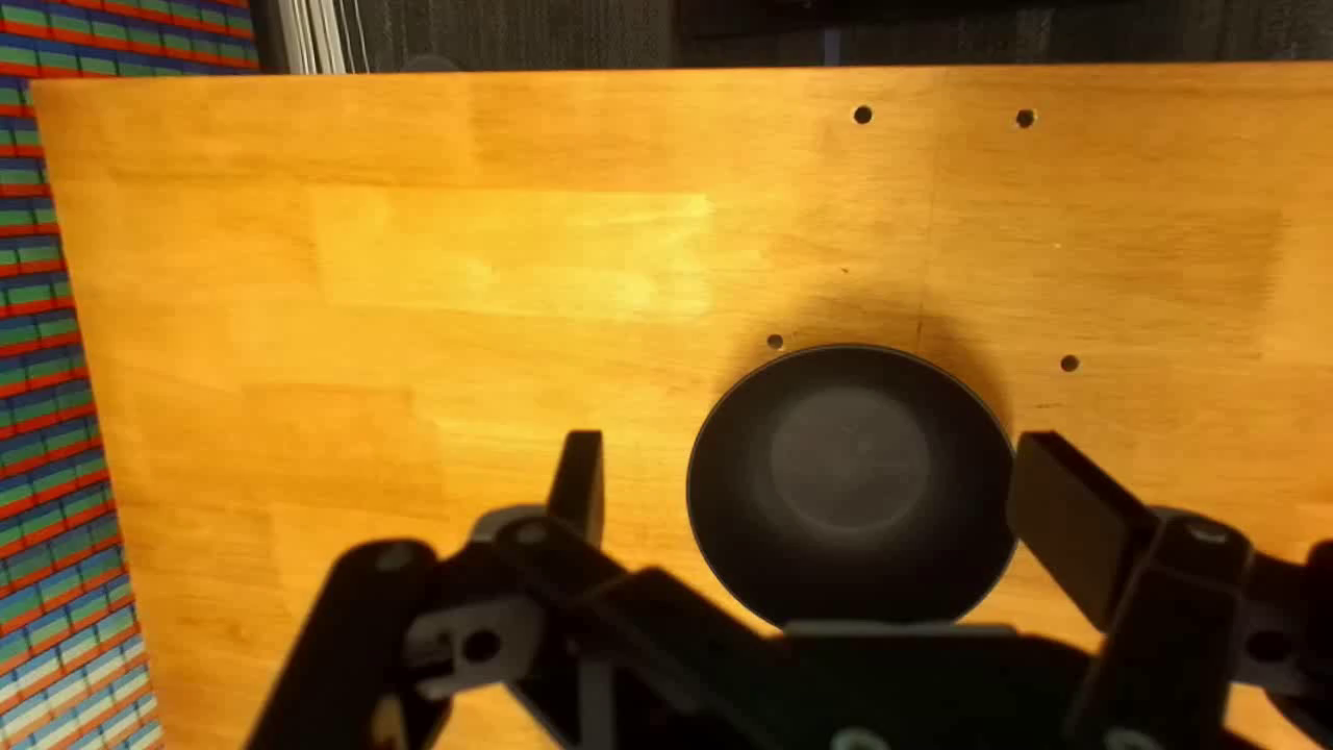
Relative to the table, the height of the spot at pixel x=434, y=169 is 0 cm.
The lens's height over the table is 46 cm.
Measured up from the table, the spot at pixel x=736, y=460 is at 3 cm.
